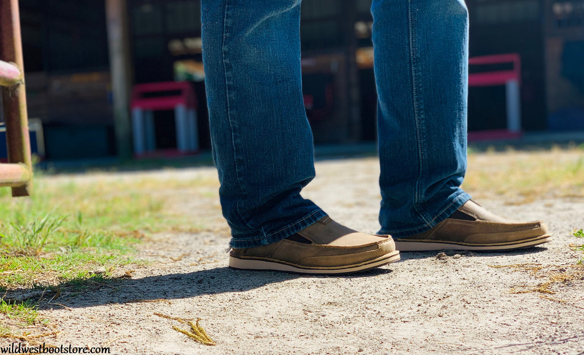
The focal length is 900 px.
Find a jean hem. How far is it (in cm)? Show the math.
Location: (280, 232)
Endpoints: (234, 247), (325, 215)
Apparent size = √((325 - 234)² + (247 - 215)²) = 96 px
Physical size ≈ 16.9 cm
Distance = focal length · physical size / apparent size = 900 · 16.9 / 96 = 158.4 cm
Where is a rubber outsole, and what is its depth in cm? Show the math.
Location: (307, 270)
Endpoints: (230, 266), (398, 259)
Apparent size = √((398 - 230)² + (266 - 259)²) = 168 px
Physical size ≈ 29.3 cm
Distance = focal length · physical size / apparent size = 900 · 29.3 / 168 = 157.0 cm
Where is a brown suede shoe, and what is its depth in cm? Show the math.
Location: (320, 252)
Endpoints: (228, 259), (394, 246)
Apparent size = √((394 - 228)² + (259 - 246)²) = 167 px
Physical size ≈ 28.8 cm
Distance = focal length · physical size / apparent size = 900 · 28.8 / 167 = 155.2 cm
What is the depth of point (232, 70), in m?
1.514
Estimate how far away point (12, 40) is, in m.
1.818
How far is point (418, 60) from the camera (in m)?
1.637
